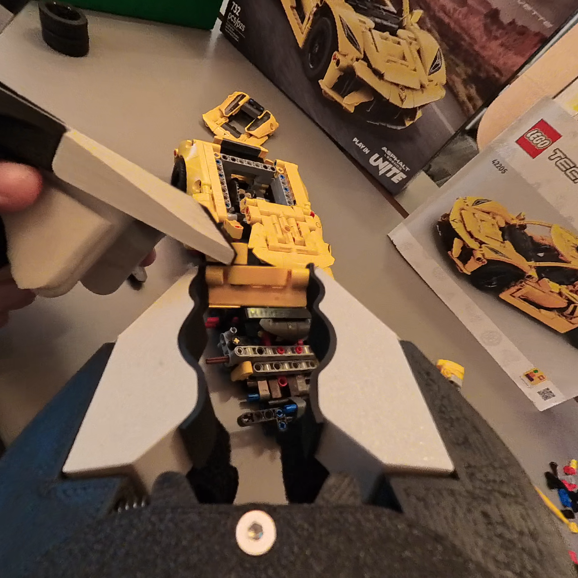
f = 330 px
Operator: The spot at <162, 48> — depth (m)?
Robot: 0.434 metres.
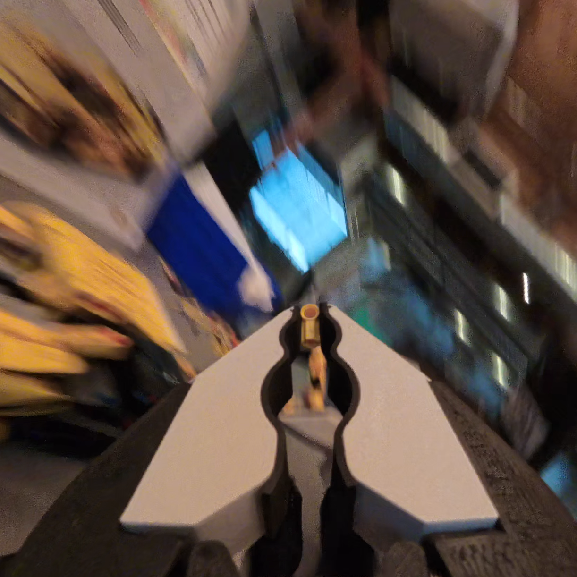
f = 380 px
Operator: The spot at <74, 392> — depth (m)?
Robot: 0.180 metres.
